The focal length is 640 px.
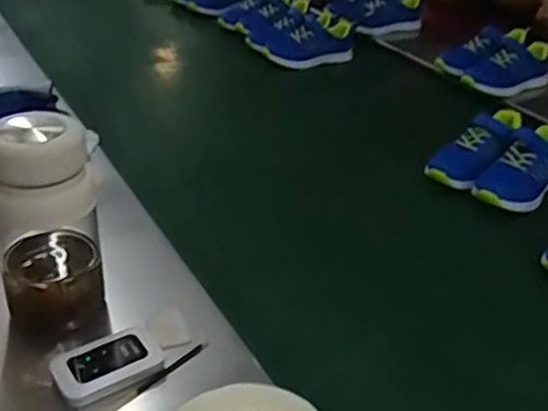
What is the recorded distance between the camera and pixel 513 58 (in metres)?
1.285

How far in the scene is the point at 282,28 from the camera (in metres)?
1.462

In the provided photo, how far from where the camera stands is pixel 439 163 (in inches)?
39.02

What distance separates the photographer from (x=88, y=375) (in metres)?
0.584

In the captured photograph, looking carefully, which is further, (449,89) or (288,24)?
(288,24)

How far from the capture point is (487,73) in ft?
4.137

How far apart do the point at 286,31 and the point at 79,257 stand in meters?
0.921

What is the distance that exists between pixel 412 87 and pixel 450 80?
0.259 feet

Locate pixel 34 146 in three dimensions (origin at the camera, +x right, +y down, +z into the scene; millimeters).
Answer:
(-207, -51, 554)

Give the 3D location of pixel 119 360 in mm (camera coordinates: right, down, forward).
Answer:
(-147, 147, 607)

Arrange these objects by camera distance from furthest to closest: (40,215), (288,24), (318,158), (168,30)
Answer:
(168,30), (288,24), (318,158), (40,215)

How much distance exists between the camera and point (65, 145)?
0.561 metres

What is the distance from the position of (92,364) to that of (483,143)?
679 mm

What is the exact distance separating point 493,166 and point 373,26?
647 mm

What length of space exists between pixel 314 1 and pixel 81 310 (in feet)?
3.943

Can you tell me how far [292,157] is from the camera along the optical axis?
123.4 centimetres

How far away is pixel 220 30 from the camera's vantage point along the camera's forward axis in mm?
1593

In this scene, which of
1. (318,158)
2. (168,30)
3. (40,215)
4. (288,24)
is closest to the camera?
(40,215)

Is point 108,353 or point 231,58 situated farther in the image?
point 231,58

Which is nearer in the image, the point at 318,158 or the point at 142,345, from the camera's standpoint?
the point at 142,345

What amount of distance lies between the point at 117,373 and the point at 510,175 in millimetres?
649

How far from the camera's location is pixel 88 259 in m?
0.669

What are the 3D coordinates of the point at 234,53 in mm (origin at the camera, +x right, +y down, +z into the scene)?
(-95, -362, 1529)
